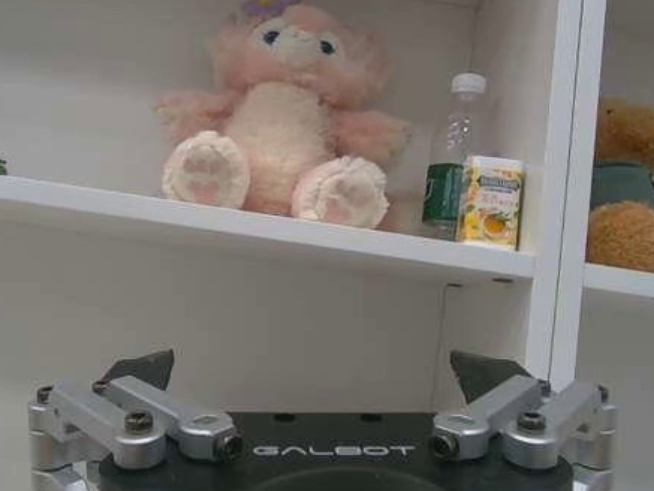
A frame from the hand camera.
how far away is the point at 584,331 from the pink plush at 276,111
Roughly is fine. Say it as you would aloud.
Four hundred thirty-five millimetres
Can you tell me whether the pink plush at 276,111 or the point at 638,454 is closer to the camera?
The pink plush at 276,111
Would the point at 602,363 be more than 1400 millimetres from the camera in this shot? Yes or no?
No
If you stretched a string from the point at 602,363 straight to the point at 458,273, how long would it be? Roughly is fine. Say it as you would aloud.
Three hundred four millimetres
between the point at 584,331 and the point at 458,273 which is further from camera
The point at 584,331
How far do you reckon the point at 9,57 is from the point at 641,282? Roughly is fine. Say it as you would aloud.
Seven hundred millimetres
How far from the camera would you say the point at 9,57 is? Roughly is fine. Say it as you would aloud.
Six hundred seventy millimetres
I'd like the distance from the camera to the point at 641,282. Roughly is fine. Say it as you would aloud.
Four hundred fifty-nine millimetres
